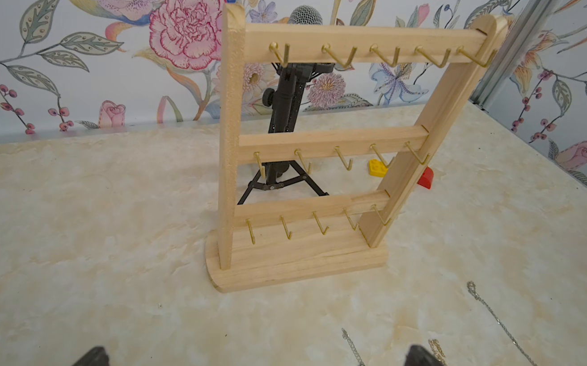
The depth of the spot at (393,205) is 0.39 m.
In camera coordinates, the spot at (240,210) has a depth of 0.33 m.
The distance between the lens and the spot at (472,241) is 0.50 m.
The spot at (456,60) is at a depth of 0.28 m.
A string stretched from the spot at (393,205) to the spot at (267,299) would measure 0.19 m.
